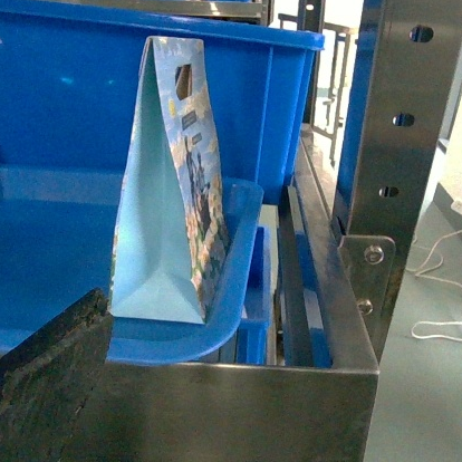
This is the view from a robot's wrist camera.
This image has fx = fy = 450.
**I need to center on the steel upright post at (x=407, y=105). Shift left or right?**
right

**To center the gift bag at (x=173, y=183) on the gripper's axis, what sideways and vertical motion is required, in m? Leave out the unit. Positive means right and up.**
(-0.053, -0.040)

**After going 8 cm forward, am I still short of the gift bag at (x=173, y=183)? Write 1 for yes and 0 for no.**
1

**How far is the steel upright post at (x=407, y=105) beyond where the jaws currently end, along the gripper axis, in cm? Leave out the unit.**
18.2

